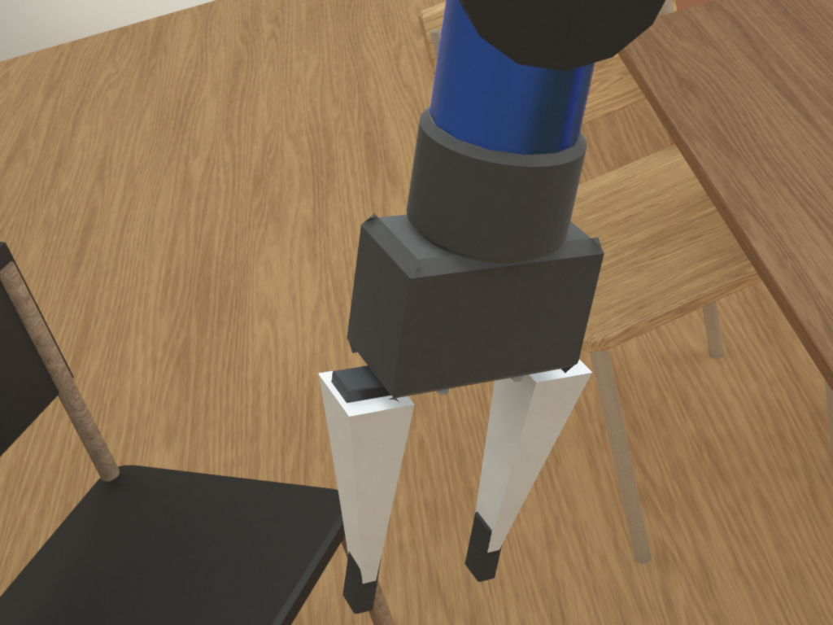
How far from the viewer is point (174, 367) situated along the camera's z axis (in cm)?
285.4

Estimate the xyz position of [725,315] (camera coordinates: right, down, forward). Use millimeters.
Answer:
(619, 6, 2493)

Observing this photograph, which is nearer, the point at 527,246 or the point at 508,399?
the point at 527,246

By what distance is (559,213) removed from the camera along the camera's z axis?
44.6 centimetres

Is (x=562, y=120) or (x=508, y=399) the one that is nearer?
(x=562, y=120)

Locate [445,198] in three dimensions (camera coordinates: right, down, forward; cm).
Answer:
(1.0, -4.0, 43.9)

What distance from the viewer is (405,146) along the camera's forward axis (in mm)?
3504

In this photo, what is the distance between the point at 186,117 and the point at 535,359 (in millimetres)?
3762

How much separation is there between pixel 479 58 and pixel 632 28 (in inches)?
2.02

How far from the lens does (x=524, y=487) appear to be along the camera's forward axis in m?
0.546

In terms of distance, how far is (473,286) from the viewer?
45.6cm

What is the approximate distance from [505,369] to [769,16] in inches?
55.09

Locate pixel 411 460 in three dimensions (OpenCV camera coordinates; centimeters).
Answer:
(-1.0, 28.1, 236.9)

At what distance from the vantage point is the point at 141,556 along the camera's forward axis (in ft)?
5.310

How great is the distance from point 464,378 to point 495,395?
0.063 meters

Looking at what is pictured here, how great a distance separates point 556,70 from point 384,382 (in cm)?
13.4

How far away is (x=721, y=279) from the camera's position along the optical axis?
1.798m

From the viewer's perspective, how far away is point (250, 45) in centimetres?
452.6

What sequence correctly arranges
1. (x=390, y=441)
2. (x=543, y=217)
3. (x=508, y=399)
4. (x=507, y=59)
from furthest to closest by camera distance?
(x=508, y=399) → (x=390, y=441) → (x=543, y=217) → (x=507, y=59)

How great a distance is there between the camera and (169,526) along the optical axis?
65.08 inches

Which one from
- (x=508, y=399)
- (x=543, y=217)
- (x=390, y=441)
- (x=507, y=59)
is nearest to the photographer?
(x=507, y=59)

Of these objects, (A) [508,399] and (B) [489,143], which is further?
(A) [508,399]

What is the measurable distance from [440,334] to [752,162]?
1.048m
